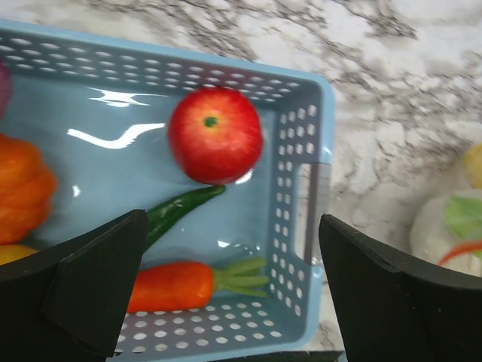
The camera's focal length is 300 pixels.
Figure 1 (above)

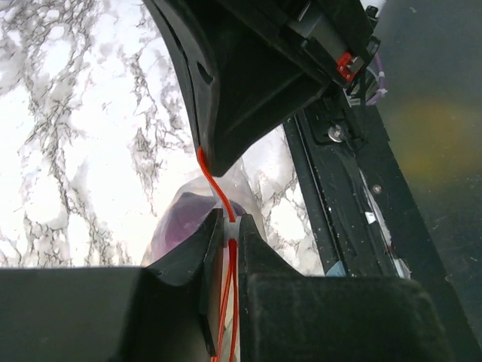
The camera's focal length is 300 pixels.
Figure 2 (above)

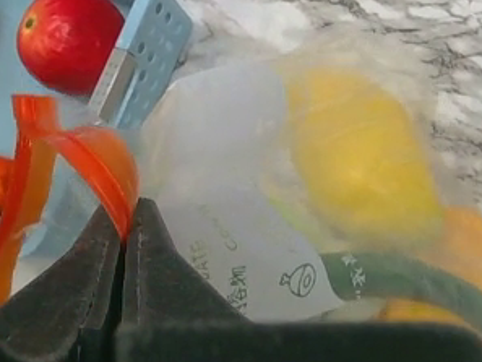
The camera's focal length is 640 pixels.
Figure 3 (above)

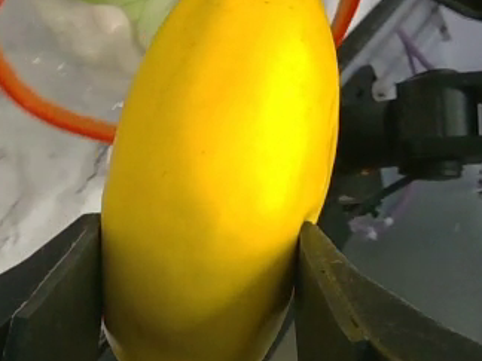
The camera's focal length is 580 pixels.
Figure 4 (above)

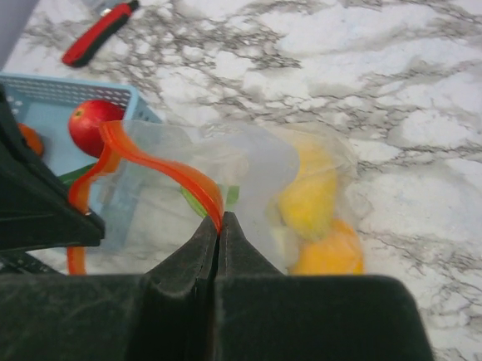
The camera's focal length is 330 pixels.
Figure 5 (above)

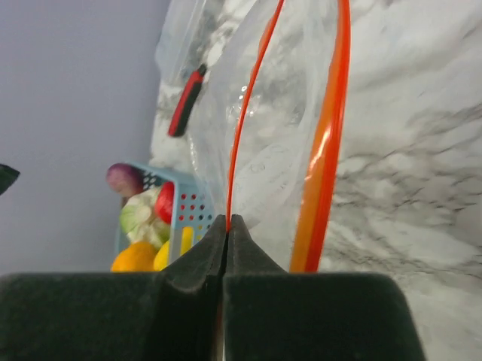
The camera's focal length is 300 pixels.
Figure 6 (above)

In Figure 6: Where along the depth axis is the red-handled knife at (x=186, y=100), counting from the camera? 54.3 cm.
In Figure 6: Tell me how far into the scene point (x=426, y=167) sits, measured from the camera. 21.4 cm.
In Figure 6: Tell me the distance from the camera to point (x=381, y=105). 24.5 cm.
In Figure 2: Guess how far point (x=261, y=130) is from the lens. 15.6 cm.
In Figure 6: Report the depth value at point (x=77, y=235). 76.3 cm.
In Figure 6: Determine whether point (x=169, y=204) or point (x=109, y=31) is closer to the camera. Point (x=169, y=204).
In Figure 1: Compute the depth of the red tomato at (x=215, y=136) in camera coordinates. 20.4 cm.
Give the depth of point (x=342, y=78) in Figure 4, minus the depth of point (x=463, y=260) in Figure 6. 39.9 cm.
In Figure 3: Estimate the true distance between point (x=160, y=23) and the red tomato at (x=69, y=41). 6.4 cm.
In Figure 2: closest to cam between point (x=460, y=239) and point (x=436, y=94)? Point (x=460, y=239).
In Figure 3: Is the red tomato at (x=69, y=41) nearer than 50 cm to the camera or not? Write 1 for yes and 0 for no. 1
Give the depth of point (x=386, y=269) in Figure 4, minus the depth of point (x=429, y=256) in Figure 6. 41.5 cm.
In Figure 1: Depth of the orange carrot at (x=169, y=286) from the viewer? 24.1 cm.
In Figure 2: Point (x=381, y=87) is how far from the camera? 47.0 cm.
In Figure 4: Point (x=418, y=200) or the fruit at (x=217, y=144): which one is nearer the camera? The fruit at (x=217, y=144).
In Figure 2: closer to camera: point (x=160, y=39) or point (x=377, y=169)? Point (x=377, y=169).
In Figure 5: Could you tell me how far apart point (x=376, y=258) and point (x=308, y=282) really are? 34.4 cm.
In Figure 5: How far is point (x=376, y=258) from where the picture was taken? 34.4 cm.
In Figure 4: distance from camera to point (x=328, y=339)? 9.0 cm.
